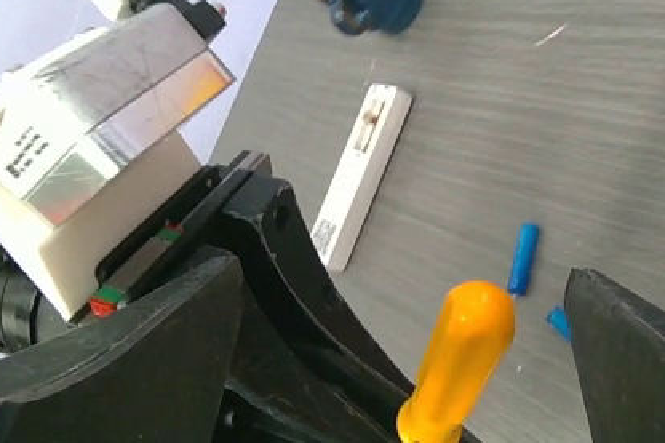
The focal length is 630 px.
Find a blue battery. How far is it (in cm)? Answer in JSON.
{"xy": [523, 264], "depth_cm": 36.3}
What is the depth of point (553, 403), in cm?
33.1
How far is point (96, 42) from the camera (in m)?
0.13
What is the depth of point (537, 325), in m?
0.35
